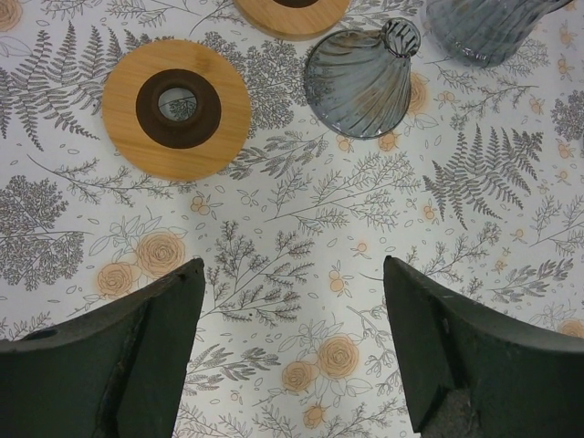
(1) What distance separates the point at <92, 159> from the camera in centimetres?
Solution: 29.3
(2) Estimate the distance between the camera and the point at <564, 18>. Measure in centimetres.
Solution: 40.3
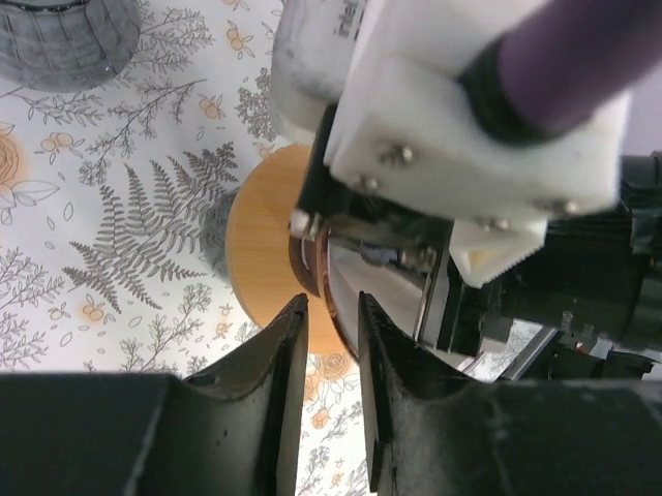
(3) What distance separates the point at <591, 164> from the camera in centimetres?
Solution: 5.6
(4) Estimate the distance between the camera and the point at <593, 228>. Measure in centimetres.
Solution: 10.8
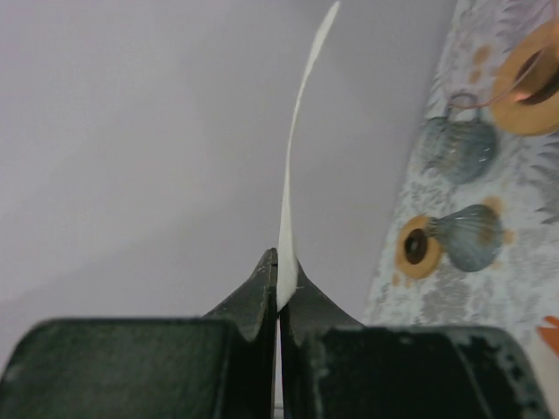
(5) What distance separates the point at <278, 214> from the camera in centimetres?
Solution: 70.9
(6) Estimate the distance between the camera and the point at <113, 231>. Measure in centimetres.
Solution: 63.8
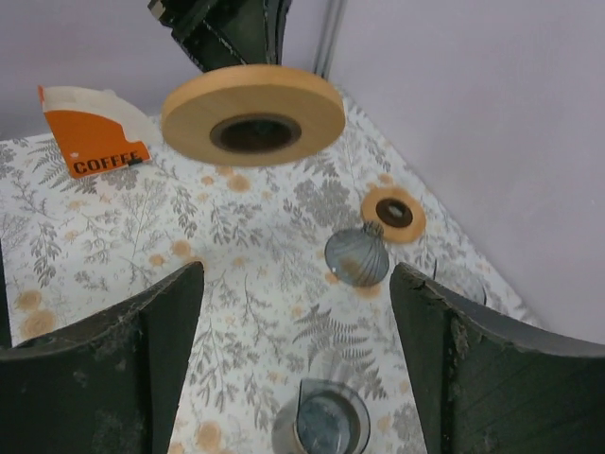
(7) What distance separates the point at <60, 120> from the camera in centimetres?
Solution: 51.7
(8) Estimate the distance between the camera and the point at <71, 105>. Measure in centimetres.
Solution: 52.4
